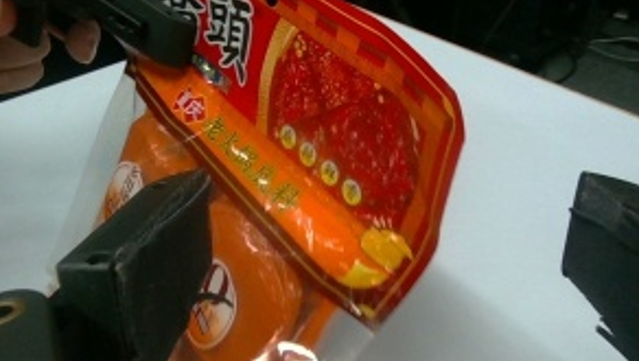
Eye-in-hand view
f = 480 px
| the bag @ (338, 101) depth estimate (millimetres) | 167 |
| camera depth of point (473, 101) (millimetres) | 449 |
| d(point (307, 149), the bag @ (338, 101)) (millimetres) | 24 |
| estimated depth of point (366, 217) (millimetres) | 171 |
